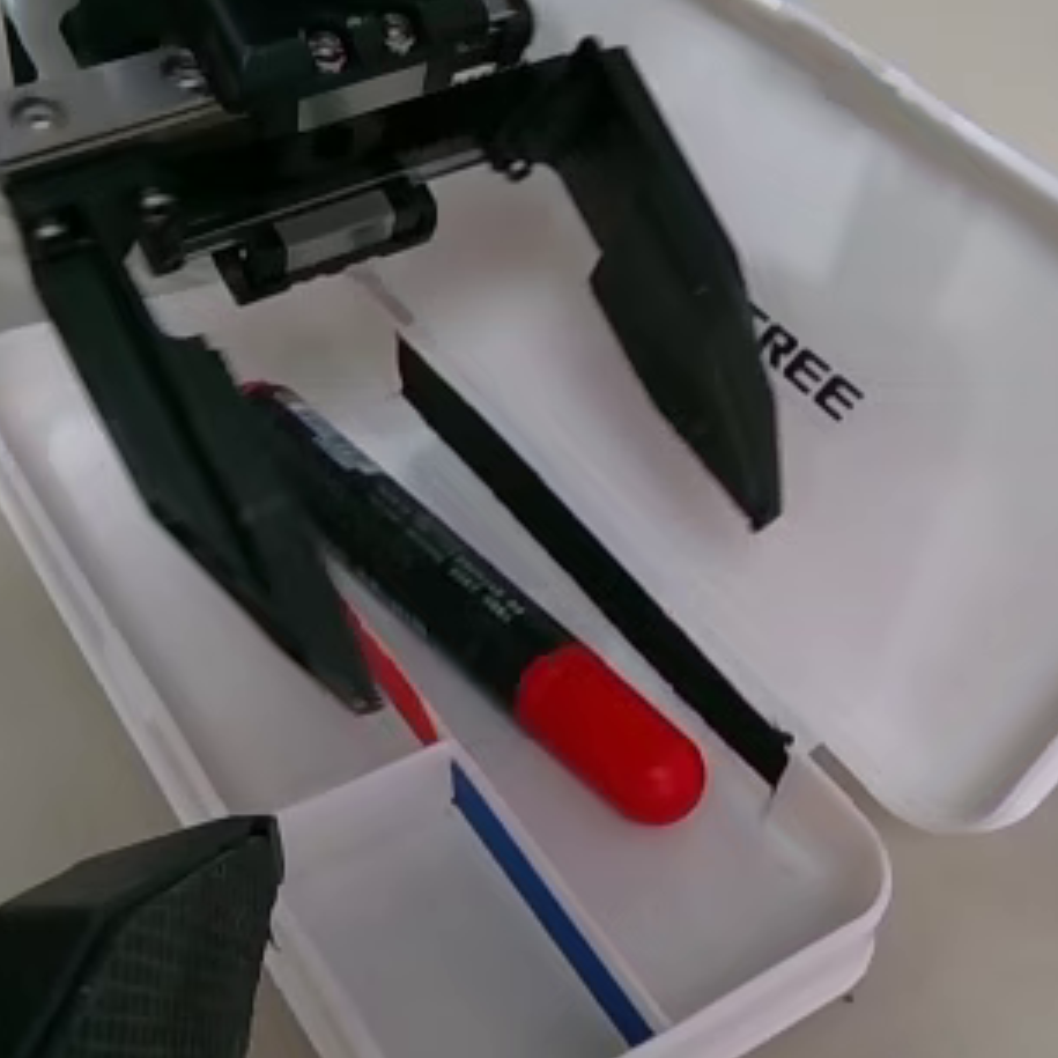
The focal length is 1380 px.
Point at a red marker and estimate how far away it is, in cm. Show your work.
Position in the image: (445, 591)
Opposite edges: (430, 644), (495, 572)
Apparent span = √((495 - 430)² + (644 - 572)²) = 97 px
Actual span ≈ 1.8 cm
Depth = focal length · actual span / apparent span = 1380 · 1.8 / 97 = 25.6 cm
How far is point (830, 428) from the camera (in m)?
0.230
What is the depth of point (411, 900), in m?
0.214
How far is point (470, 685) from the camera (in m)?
0.247
